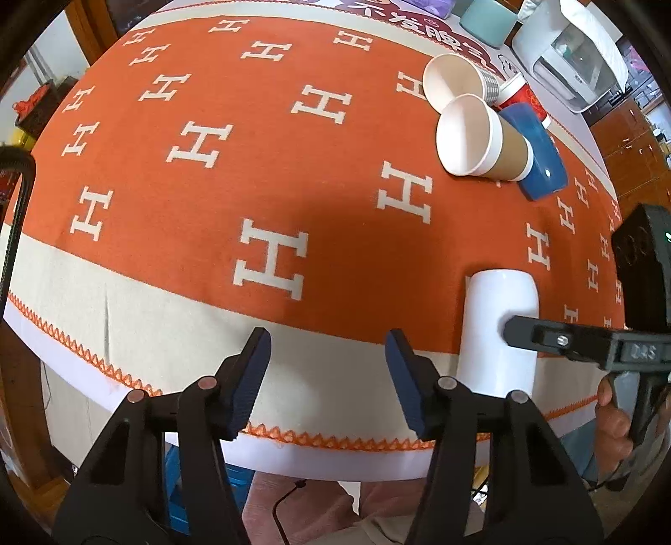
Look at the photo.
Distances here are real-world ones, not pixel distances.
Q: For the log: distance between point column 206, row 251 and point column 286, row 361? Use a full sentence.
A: Point column 286, row 361 lies at a distance from point column 206, row 251 of about 9.1 centimeters.
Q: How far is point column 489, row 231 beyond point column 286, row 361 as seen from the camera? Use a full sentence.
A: Point column 489, row 231 sits deeper in the scene than point column 286, row 361, by 4.8 centimeters.
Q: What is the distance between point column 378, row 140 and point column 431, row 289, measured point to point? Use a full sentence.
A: The actual distance between point column 378, row 140 and point column 431, row 289 is close to 13.3 centimeters.
